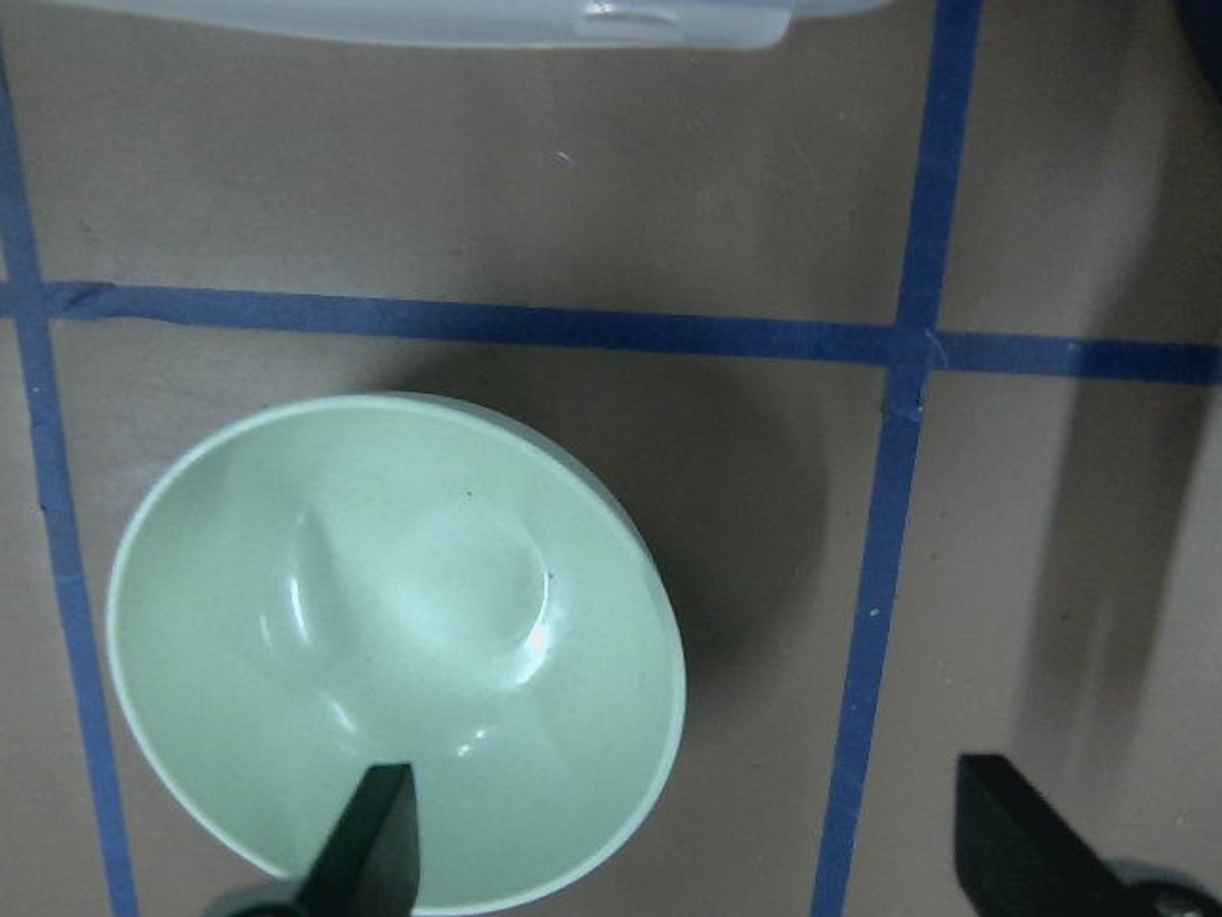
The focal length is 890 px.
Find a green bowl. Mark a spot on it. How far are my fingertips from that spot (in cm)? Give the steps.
Where the fingertips would meet: pixel (680, 778), depth ≈ 16.0 cm
Green bowl: pixel (363, 581), depth ≈ 25.2 cm
Forward = object depth - fingertip depth = 25.2 - 16.0 = 9.2 cm
Right of the fingertips ≈ -8.3 cm
Down from the fingertips ≈ -2.3 cm
Distance = sqrt(forward^2 + right^2 + down^2) = sqrt(9.2^2 + (-8.3)^2 + (-2.3)^2) = 12.6 cm
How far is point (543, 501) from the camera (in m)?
0.234
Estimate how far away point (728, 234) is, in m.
0.217
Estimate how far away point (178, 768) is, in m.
0.218
